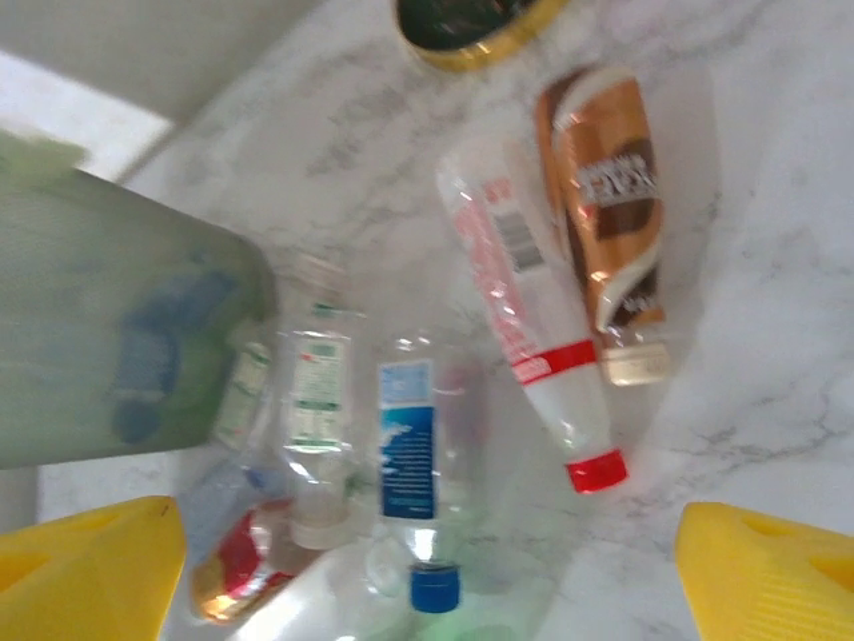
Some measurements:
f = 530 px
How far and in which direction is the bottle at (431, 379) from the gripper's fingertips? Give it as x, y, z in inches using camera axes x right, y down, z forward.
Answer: (0.1, -0.2, 8.2)
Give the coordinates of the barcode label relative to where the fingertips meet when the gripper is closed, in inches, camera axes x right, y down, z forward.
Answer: (1.9, -3.2, 7.5)
